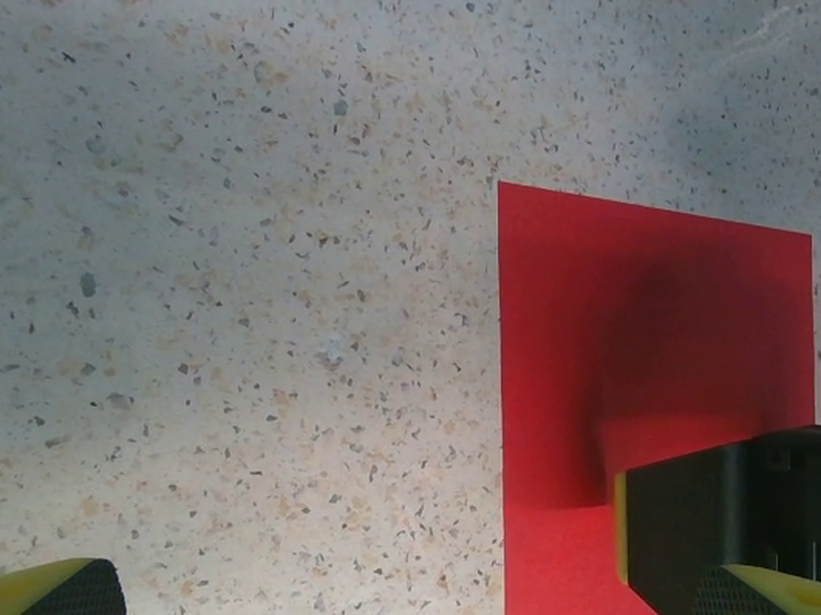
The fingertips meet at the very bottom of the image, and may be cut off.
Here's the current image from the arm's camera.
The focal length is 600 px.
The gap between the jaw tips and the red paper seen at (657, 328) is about 7 inches.
